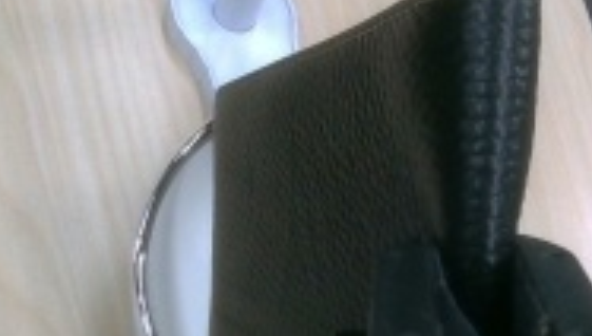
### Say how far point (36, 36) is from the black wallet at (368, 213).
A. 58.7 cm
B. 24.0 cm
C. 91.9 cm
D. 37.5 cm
B. 24.0 cm

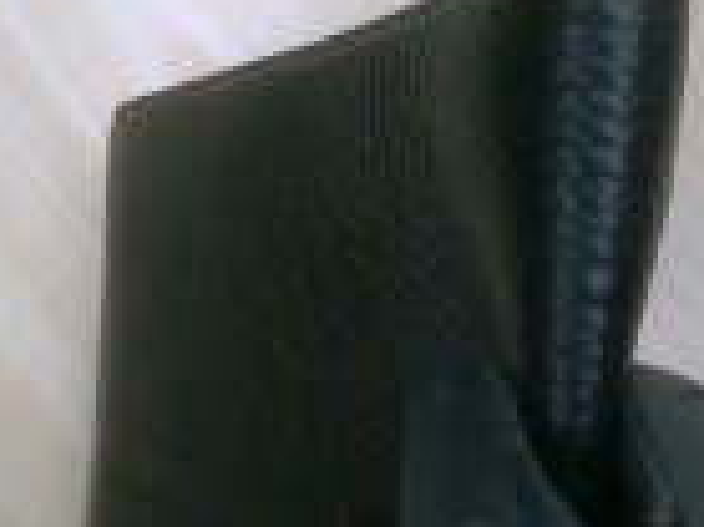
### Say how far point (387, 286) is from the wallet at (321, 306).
1.7 cm.

